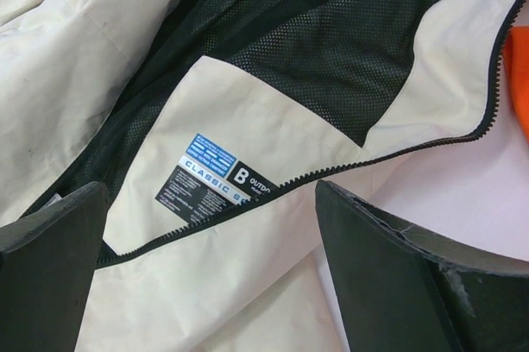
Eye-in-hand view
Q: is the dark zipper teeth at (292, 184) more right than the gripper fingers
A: Yes
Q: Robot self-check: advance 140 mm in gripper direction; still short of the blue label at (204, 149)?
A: No
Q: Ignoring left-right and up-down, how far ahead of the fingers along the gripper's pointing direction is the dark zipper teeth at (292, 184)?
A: 5 cm
